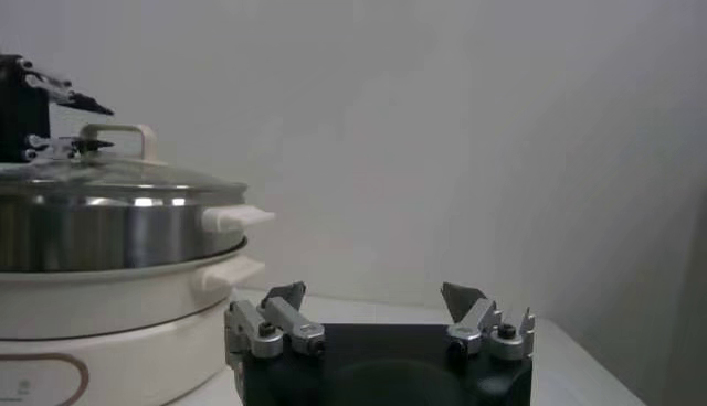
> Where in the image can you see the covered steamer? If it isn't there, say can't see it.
(101, 233)
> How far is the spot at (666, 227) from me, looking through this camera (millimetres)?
627
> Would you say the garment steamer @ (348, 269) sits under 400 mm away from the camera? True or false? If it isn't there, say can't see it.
can't see it
